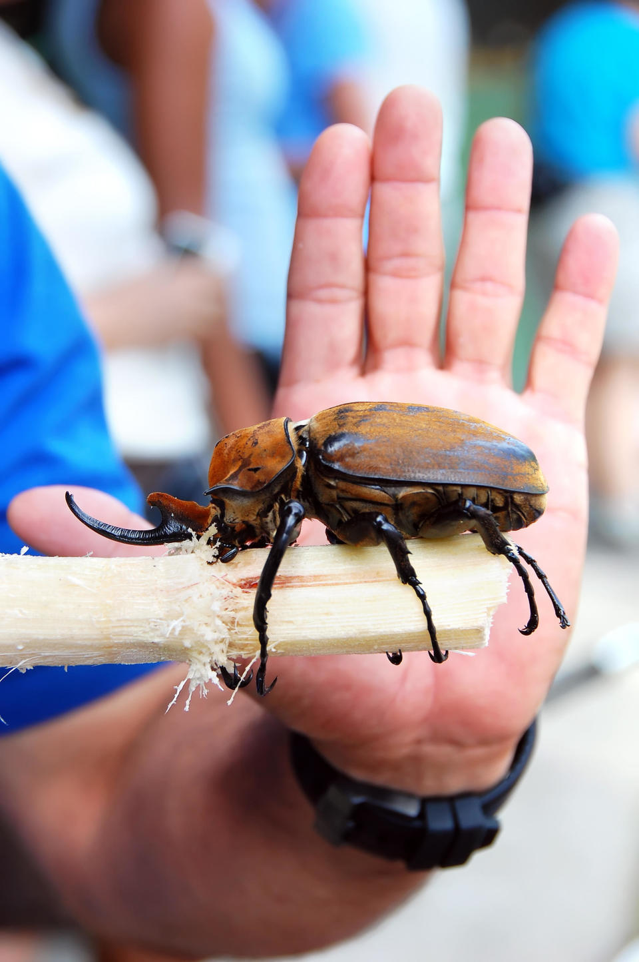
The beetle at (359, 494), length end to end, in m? 0.116m
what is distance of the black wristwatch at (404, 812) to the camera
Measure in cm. 29.8cm
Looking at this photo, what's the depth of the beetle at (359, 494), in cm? 27.5cm
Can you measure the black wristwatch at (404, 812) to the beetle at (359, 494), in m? 0.088m
